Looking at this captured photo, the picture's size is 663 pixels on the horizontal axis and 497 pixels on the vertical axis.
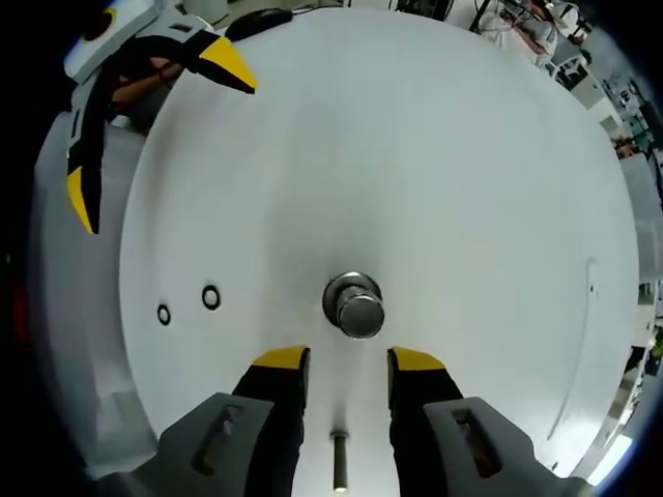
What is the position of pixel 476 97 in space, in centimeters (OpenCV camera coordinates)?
(15.3, -17.4, 16.4)

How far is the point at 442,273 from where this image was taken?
5.68 inches

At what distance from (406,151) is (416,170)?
0.058 ft

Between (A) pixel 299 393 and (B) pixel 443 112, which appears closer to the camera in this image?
(A) pixel 299 393

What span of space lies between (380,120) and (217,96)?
17.7 cm

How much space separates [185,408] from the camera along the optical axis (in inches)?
5.19

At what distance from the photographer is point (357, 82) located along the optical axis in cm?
16.4

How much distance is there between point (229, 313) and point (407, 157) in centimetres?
17.8

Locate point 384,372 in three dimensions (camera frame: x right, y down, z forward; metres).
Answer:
(0.032, 0.084, 0.137)

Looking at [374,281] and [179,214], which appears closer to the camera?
[374,281]

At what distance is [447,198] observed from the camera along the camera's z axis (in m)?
0.150

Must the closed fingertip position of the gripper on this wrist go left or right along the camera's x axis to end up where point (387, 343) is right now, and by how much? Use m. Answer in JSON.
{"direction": "right", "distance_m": 0.029}

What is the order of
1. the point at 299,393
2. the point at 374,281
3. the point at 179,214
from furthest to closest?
the point at 179,214
the point at 374,281
the point at 299,393

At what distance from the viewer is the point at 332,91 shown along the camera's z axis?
16.2cm

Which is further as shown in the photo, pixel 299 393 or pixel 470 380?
pixel 470 380

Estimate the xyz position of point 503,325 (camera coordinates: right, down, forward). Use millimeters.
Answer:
(138, 61, 139)

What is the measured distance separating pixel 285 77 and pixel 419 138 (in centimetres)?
14.8

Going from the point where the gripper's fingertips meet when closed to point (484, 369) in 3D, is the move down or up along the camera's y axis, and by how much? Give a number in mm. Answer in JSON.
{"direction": "down", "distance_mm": 35}

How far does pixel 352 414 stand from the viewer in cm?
13.3

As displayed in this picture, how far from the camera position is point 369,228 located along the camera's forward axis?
14.8 centimetres

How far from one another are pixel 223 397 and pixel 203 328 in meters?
0.105

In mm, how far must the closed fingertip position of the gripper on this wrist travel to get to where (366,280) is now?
47

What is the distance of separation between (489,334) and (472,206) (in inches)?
4.13

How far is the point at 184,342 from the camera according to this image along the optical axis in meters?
0.140

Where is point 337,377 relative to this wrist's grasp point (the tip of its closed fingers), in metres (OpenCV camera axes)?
(-0.005, 0.026, 0.012)

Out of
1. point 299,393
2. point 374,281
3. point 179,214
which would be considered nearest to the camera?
point 299,393

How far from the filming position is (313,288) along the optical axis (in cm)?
14.4
